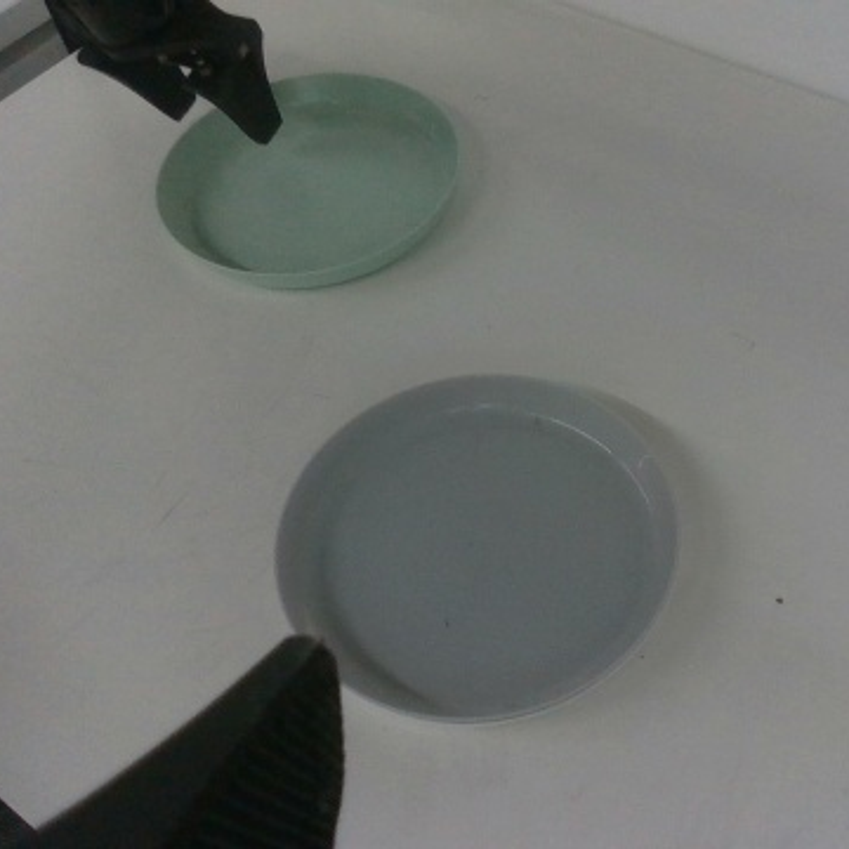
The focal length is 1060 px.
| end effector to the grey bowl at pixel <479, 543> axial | 352 mm. |
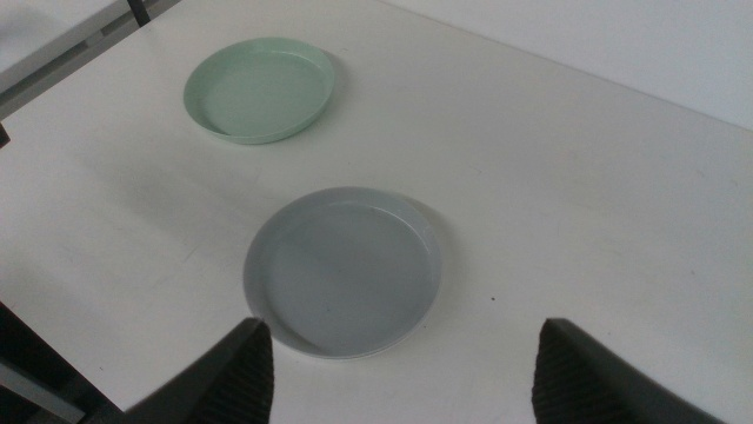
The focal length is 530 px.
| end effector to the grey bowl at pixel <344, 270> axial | 354 mm. |
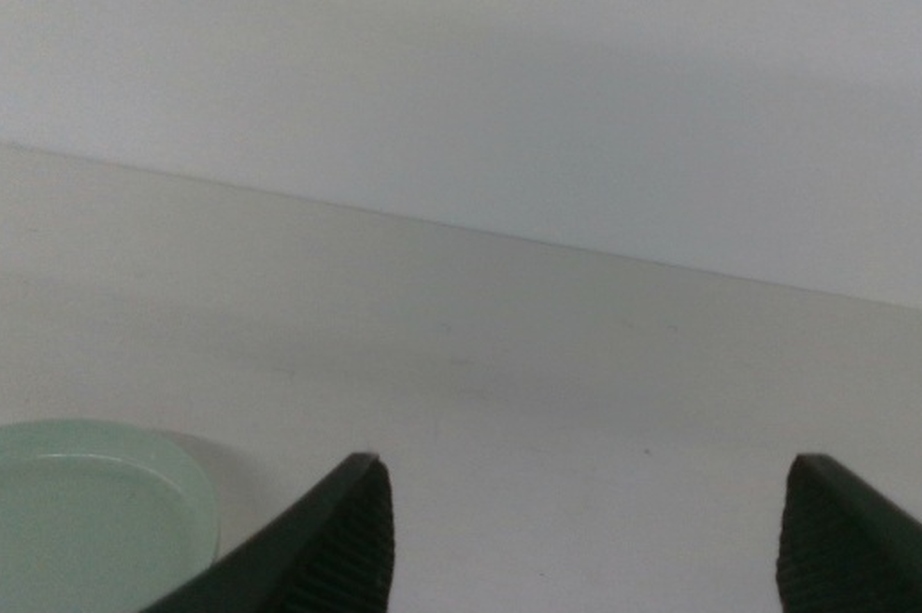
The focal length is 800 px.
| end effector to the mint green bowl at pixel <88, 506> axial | 243 mm. |
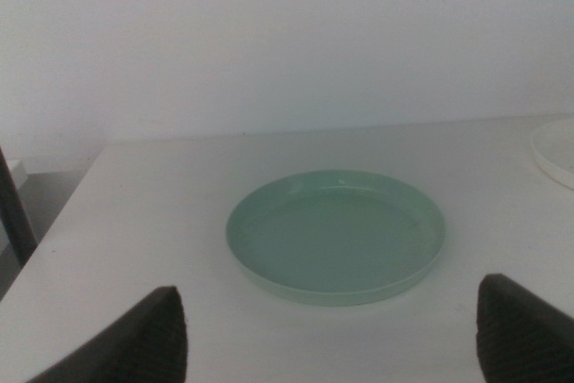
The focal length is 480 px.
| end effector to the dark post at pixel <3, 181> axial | 274 mm. |
